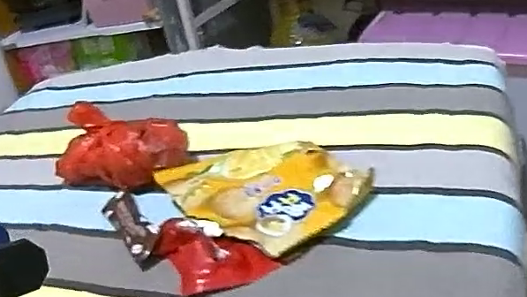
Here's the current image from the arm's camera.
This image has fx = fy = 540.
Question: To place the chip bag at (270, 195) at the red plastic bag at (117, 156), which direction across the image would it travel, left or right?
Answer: Left

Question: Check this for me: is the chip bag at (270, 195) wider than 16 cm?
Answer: No

